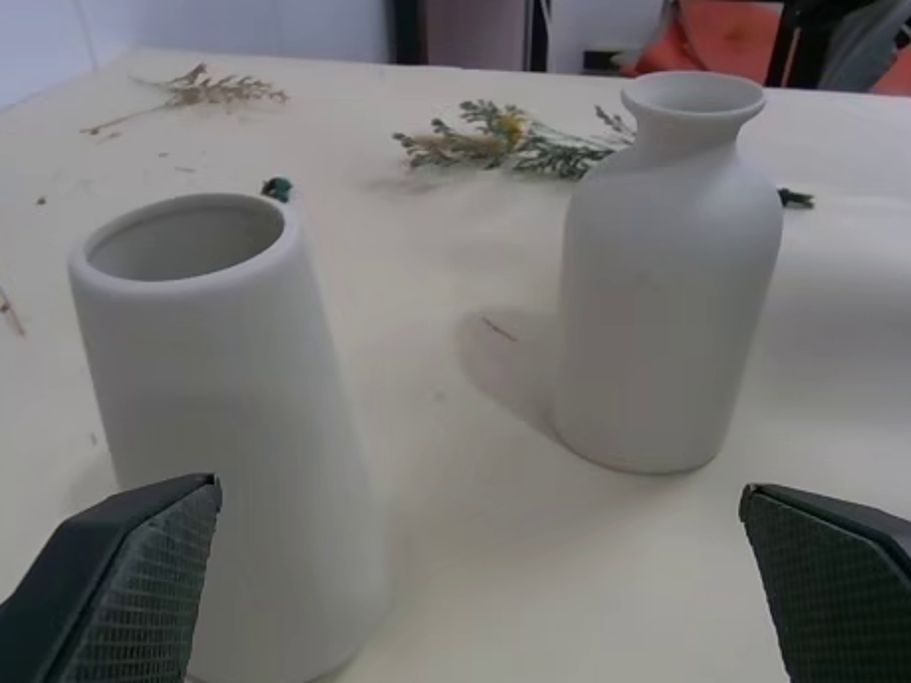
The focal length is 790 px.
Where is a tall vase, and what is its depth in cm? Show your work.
Location: (673, 223)
Opposite edges: (565, 254), (766, 288)
Apparent size = sqrt((766 - 565)^2 + (288 - 254)^2) = 204 px
Physical size ≈ 6.7 cm
Distance = focal length * physical size / apparent size = 790 * 6.7 / 204 = 25.9 cm
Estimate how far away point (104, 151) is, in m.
0.61
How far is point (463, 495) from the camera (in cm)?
30.0
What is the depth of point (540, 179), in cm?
52.3
